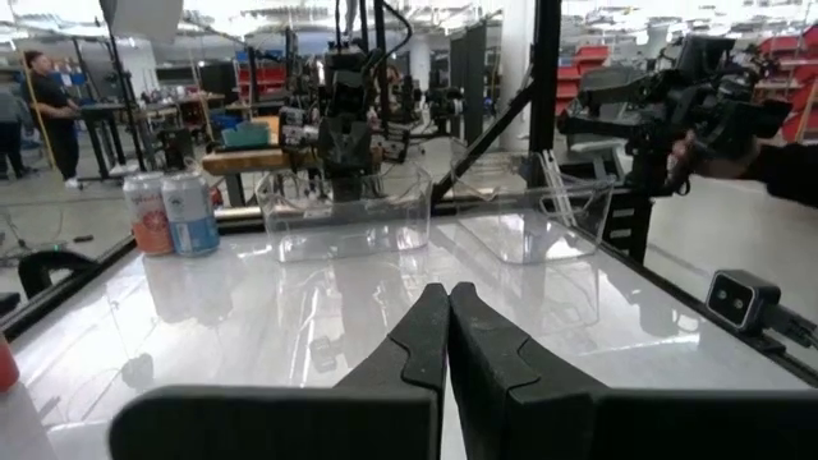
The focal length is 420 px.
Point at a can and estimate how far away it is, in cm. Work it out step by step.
Location: (143, 184)
Opposite edges: (141, 173), (153, 254)
Size in the image = sqrt((153 - 141)^2 + (254 - 173)^2) = 82 px
True size ≈ 12.9 cm
Depth = focal length * true size / size in the image = 420 * 12.9 / 82 = 66.1 cm
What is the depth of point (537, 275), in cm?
52.9
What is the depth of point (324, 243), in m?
0.63
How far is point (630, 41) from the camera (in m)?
3.92
